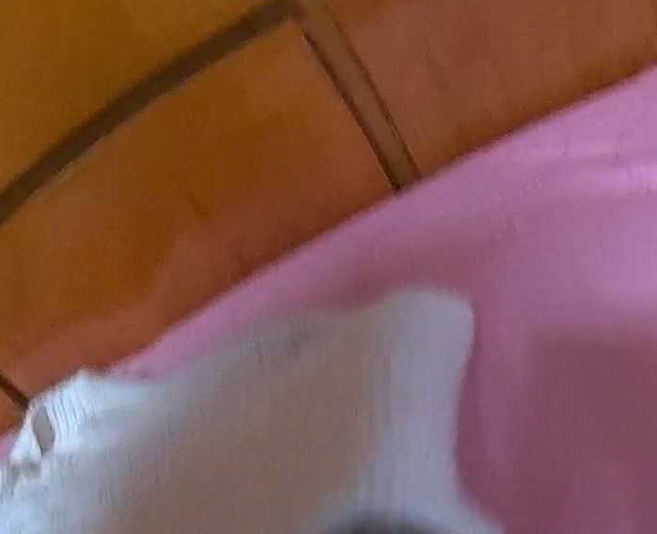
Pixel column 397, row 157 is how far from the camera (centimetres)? It's 44.4 centimetres away.
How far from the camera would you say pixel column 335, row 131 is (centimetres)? It's about 43.1 centimetres away.
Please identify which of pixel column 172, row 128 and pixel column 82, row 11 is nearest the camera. Closer: pixel column 82, row 11
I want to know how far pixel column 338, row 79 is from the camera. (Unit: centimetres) It's roughly 41.5 centimetres from the lens.
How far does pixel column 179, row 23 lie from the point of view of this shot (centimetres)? About 37.2 centimetres from the camera.
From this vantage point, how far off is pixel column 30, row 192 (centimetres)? Its depth is about 39.3 centimetres.
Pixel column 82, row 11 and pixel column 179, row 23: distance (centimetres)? Close to 6.7 centimetres.
